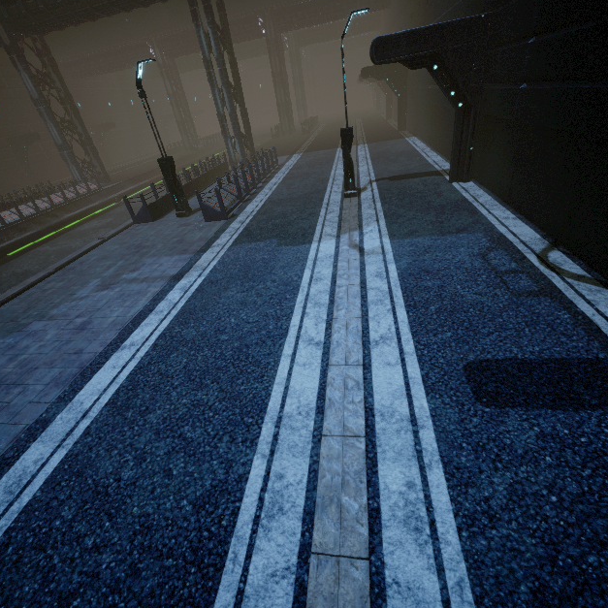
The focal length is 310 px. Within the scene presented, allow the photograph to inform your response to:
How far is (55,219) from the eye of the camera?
20660 millimetres

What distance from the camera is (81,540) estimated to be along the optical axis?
11.3 ft

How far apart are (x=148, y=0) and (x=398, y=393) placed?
89.1ft

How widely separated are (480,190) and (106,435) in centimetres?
1270

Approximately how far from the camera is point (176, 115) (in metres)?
39.5

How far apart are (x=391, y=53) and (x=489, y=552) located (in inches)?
504

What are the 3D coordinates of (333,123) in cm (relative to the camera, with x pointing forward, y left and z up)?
(4379, -410, 2558)

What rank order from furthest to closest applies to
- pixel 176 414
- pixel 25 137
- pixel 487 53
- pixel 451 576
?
pixel 25 137
pixel 487 53
pixel 176 414
pixel 451 576

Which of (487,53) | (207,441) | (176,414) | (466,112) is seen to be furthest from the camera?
(466,112)

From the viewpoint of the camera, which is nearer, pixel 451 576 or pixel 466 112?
pixel 451 576

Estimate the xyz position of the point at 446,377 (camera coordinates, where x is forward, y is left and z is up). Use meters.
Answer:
(4.53, -2.07, -1.07)

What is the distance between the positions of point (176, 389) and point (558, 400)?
18.0ft

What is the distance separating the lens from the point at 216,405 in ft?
15.5

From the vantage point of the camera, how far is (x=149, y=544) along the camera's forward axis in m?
3.31

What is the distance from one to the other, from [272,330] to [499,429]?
3.91 meters

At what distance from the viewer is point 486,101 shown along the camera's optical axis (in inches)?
400

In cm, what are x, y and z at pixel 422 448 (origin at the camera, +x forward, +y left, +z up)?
(373, -141, -172)

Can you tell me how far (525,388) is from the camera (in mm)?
4198

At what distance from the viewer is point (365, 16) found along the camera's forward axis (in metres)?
42.5

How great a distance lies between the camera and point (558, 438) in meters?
3.60

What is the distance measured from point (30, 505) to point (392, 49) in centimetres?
1398

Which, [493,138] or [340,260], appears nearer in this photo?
[340,260]

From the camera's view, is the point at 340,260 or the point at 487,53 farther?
the point at 487,53
